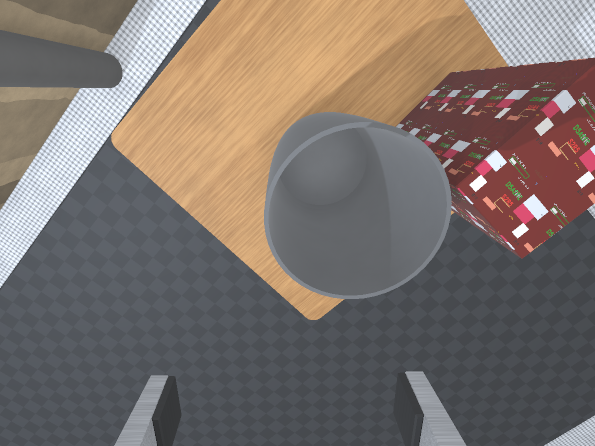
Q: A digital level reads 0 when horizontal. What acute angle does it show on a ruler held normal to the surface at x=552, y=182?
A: Approximately 90°
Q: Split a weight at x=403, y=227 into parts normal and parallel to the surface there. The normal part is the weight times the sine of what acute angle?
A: Approximately 0°
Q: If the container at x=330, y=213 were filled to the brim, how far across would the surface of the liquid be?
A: Approximately 122 mm
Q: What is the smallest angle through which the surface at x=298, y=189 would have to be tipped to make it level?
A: Approximately 0°
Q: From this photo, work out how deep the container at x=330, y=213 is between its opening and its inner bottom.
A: Approximately 211 mm
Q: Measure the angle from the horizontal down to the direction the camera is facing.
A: Approximately 70°
